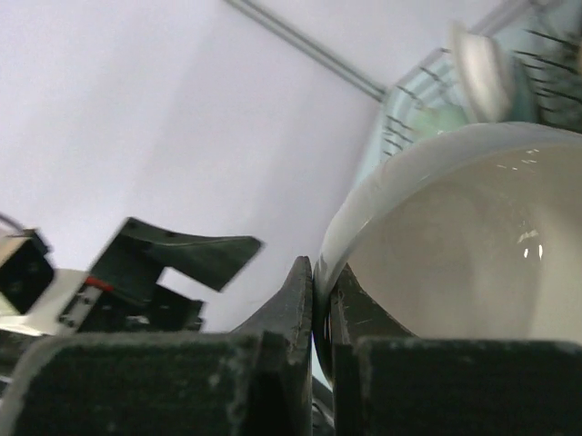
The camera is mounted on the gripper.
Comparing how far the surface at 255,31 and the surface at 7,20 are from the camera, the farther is the surface at 255,31.
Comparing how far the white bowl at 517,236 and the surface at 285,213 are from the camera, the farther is the surface at 285,213.
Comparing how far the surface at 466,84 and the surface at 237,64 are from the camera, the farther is the surface at 237,64.
